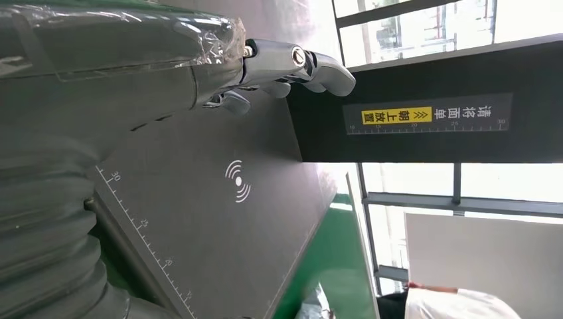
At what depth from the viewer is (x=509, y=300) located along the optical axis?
3.025 m
